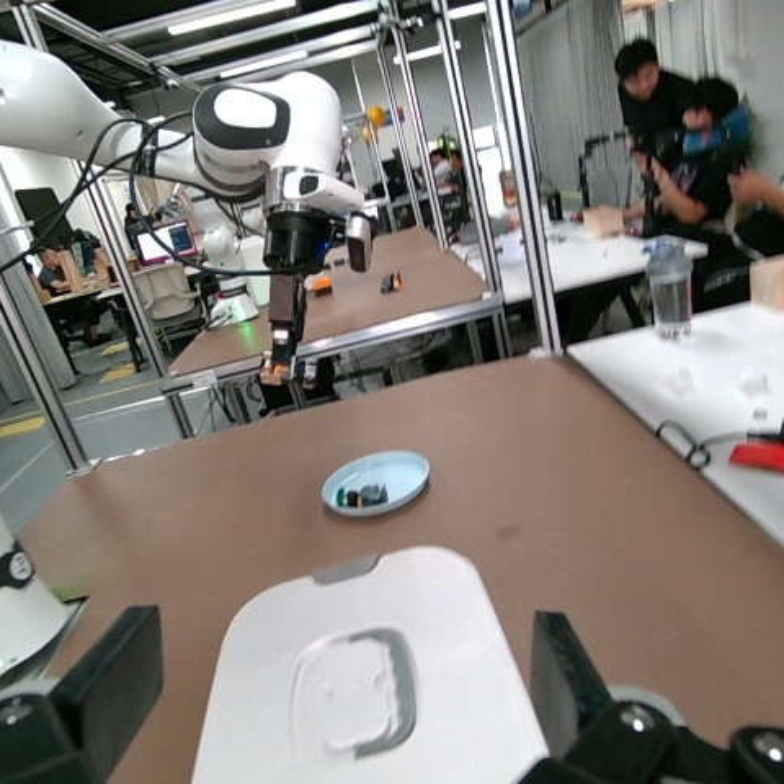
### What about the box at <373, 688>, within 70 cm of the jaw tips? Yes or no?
Yes.

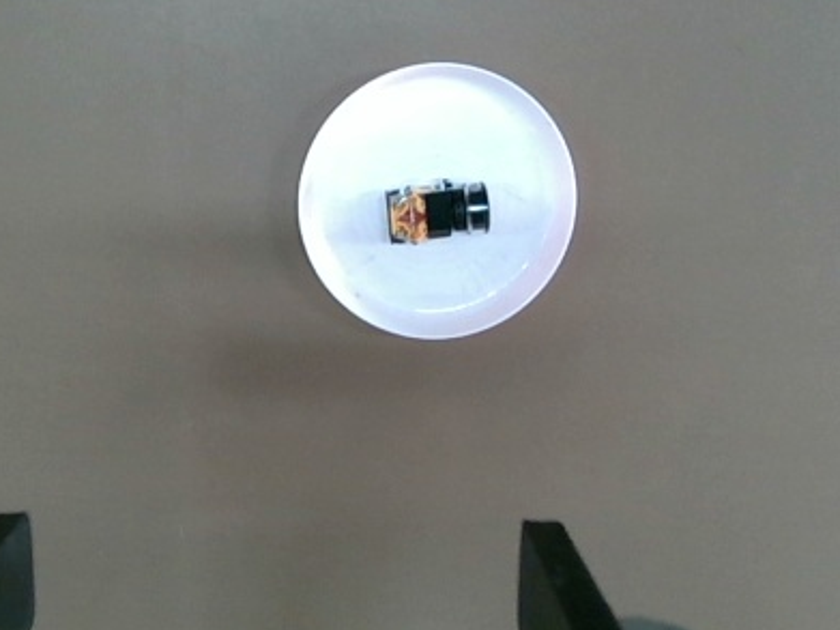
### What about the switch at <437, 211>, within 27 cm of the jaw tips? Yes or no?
No.

